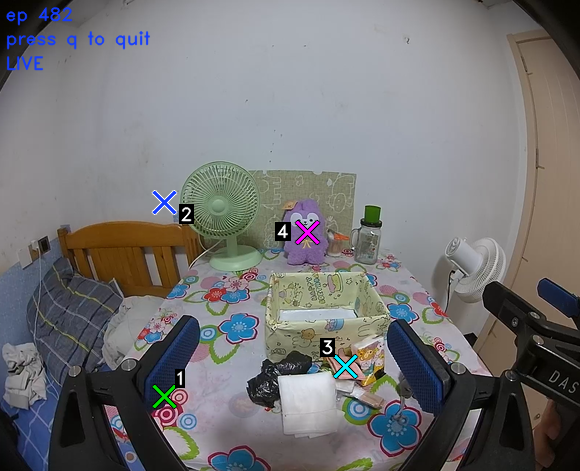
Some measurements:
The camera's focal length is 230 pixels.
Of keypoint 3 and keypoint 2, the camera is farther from keypoint 2.
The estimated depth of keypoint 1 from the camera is 6.0 cm.
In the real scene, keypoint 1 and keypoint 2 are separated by 84.6 cm, point to point.
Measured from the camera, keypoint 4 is 69.2 cm away.
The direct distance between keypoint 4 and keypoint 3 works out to 46.4 cm.
